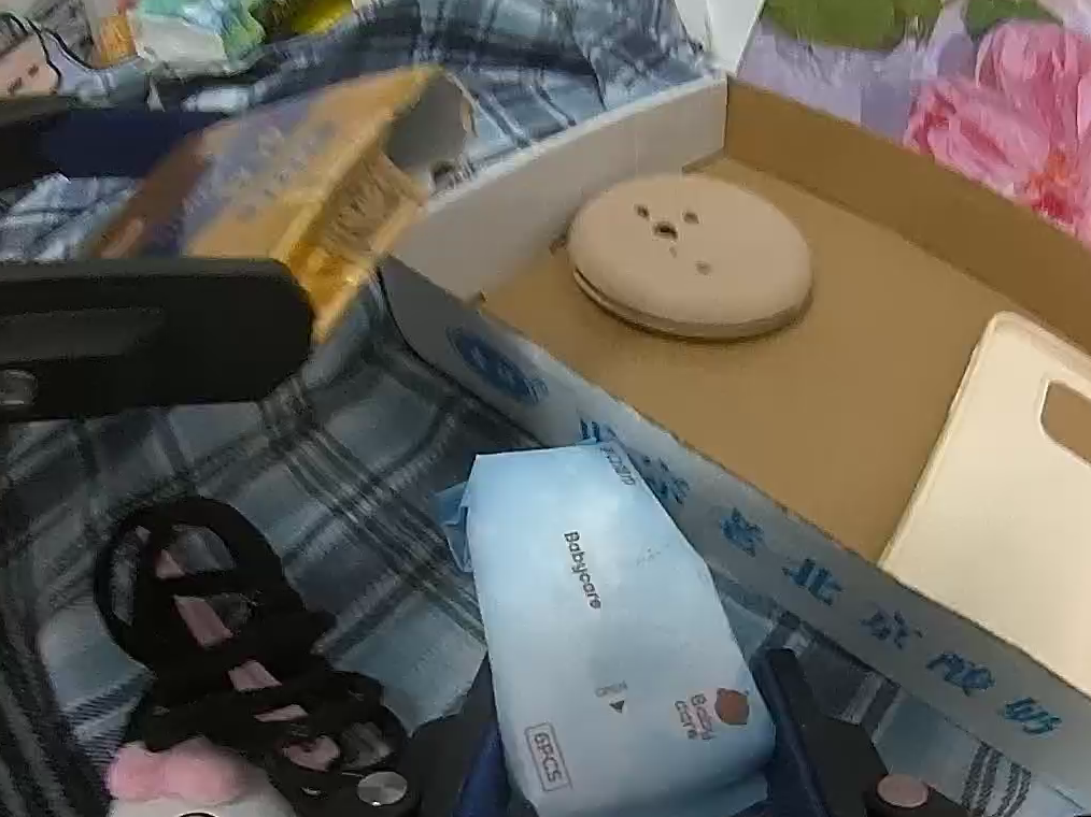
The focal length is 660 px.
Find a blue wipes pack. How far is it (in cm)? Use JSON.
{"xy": [632, 715], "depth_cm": 9.7}
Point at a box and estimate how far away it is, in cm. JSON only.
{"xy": [781, 448], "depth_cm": 17.6}
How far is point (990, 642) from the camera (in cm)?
10.8
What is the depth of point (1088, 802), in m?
0.117
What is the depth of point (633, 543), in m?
0.115
